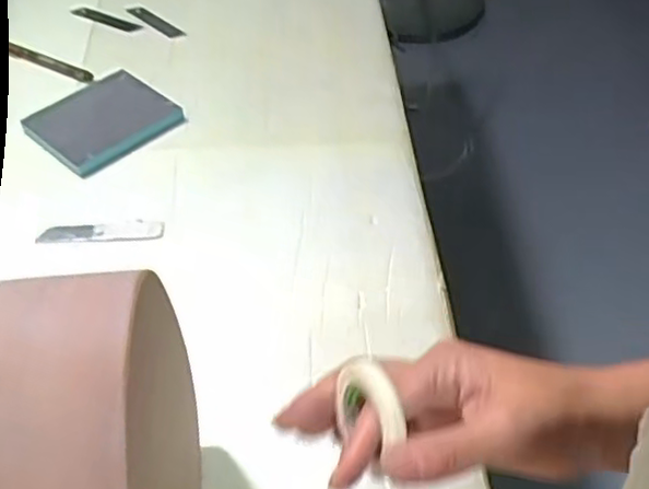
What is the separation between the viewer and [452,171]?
1792 mm

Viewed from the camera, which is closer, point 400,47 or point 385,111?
point 385,111

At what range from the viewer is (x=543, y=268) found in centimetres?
188.8

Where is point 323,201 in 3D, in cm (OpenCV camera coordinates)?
(0.0, -3.7, 64.5)

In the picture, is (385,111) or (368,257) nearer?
(368,257)

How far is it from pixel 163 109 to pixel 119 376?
18.58 inches

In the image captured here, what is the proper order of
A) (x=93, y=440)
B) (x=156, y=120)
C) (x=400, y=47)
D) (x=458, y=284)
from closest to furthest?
(x=93, y=440)
(x=156, y=120)
(x=458, y=284)
(x=400, y=47)

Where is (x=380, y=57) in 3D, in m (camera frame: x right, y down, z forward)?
(0.062, -0.205, 0.816)

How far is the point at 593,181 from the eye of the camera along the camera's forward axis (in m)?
1.91

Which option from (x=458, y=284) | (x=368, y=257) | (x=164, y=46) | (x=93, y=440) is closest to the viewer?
(x=93, y=440)

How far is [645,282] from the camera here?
1890 millimetres

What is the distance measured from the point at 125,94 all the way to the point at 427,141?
117.6 centimetres

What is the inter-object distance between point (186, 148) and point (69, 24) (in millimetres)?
298

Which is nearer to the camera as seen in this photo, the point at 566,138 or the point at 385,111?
the point at 385,111

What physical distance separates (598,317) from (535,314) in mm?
164

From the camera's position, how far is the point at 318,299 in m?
0.60

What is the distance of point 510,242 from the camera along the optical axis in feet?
6.18

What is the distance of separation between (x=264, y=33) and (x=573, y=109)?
4.460 ft

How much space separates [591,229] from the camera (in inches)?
74.66

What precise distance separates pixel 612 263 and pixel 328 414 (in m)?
1.72

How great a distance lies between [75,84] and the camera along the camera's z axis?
78.0 centimetres

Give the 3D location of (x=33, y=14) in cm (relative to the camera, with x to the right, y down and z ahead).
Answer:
(-34.9, -27.5, 89.7)

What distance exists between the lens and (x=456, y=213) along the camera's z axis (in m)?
1.83
